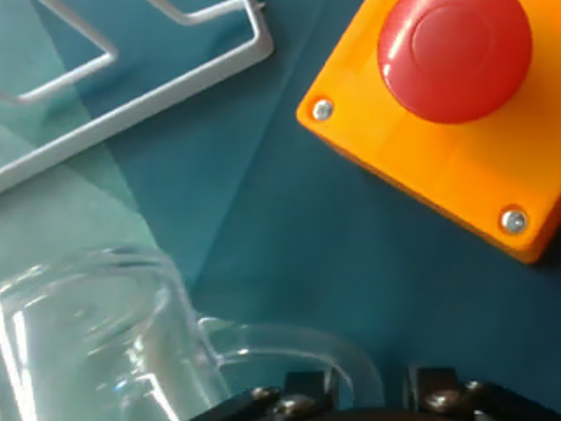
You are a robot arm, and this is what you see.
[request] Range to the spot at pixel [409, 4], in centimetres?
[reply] 19.6 centimetres
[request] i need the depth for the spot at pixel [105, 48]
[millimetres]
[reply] 313 millimetres
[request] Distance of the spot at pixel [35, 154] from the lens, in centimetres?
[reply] 32.6 centimetres
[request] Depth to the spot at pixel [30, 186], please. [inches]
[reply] 13.3 inches
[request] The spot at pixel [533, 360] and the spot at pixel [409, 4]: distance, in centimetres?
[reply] 12.5 centimetres
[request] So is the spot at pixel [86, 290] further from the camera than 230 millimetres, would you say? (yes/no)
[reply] Yes
